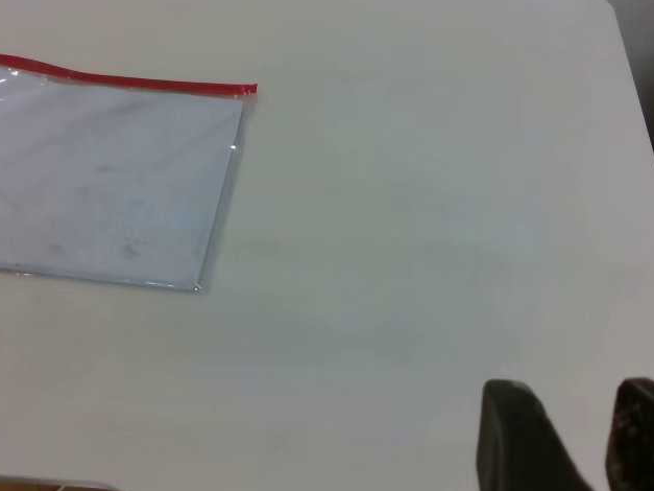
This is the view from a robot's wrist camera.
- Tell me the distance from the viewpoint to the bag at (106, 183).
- 57.5 centimetres.
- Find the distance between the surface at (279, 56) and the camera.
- 66.1 centimetres.
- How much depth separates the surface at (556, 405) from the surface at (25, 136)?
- 13.2 centimetres.
